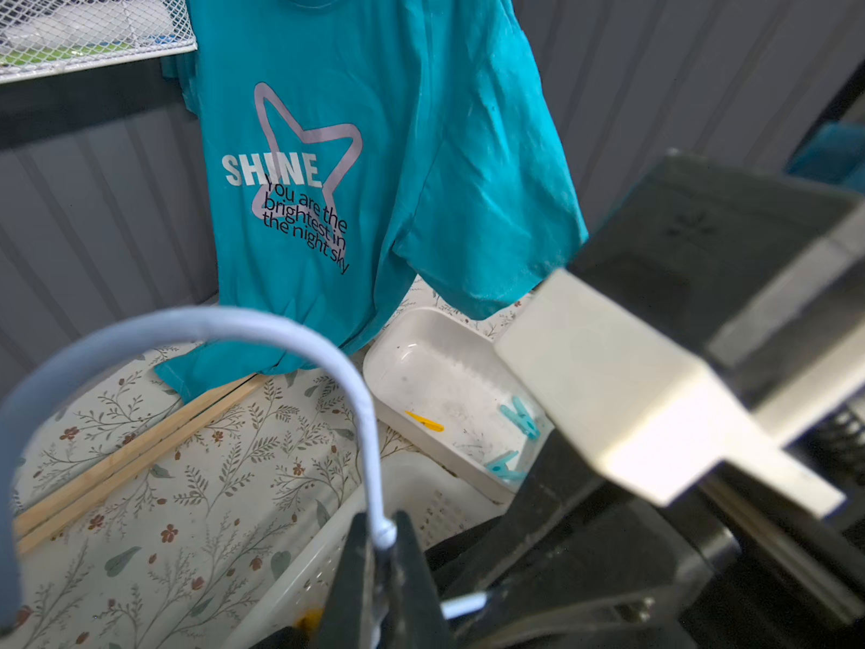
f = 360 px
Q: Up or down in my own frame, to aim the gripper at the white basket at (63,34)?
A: up
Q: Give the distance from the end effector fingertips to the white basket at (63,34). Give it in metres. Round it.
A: 0.41
